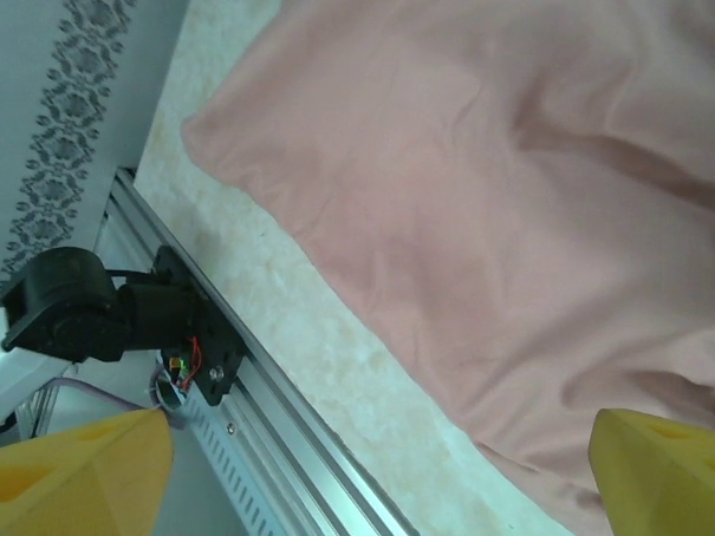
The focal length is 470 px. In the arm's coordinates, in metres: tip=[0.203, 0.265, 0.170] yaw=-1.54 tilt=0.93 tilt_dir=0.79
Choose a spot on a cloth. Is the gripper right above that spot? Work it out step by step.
Cloth: pixel (508, 157)
Spot straight below the gripper: (601, 381)
Error right in the picture ≈ -0.044 m
Error up in the picture ≈ 0.115 m
Picture right, in the arm's axes = (cos(yaw), sin(yaw)) = (cos(-1.54), sin(-1.54)) = (0.031, -1.000)
Picture up, in the arm's axes = (-sin(yaw), cos(yaw)) = (1.000, 0.031)
Move = error right × picture right + error up × picture up = -0.044 × (0.031, -1.000) + 0.115 × (1.000, 0.031) = (0.114, 0.048) m
Goal = tip + move = (0.203, 0.265) + (0.114, 0.048) = (0.317, 0.313) m
Distance to move = √(0.114² + 0.048²) = 0.124 m
Lined up (within 0.02 m)? 0.124 ≥ 0.02, so no
